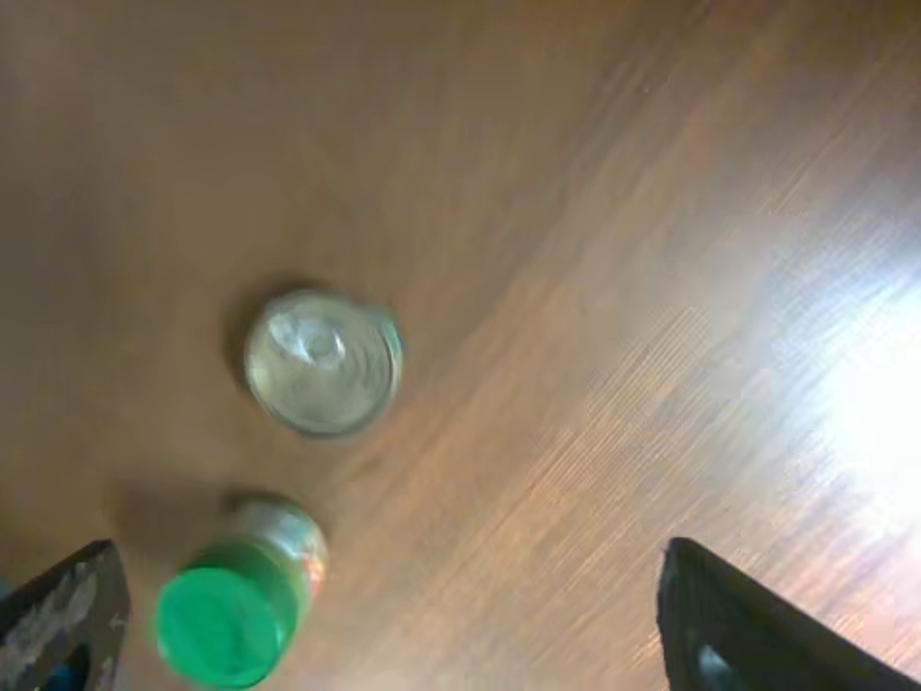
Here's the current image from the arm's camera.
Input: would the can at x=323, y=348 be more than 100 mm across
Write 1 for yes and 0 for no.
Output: 0
